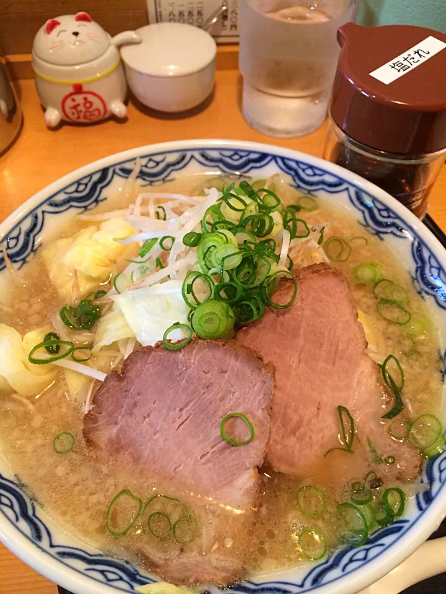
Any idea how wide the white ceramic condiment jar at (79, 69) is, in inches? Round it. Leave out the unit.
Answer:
3
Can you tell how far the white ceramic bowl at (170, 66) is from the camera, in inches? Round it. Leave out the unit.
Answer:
18
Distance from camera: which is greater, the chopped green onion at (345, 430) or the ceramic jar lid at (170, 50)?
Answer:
ceramic jar lid
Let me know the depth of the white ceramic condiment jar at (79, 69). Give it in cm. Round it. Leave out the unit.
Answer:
44
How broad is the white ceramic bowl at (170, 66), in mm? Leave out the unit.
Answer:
61
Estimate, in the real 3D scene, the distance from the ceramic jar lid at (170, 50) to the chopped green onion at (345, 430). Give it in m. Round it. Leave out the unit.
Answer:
0.29
